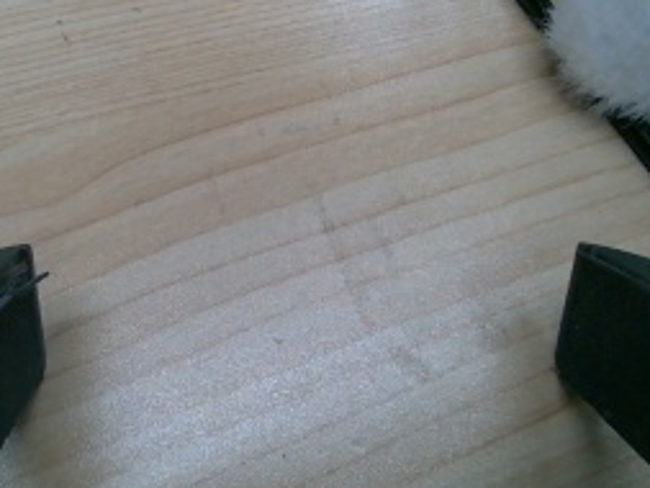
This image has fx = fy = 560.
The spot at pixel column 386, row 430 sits 4.0 in from the camera.
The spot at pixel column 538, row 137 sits 5.2 in from the camera.
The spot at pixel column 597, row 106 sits 5.3 in from the camera.
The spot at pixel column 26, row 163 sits 4.5 in from the camera.
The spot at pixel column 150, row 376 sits 3.9 in from the camera.
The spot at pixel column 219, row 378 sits 4.0 in from the camera.
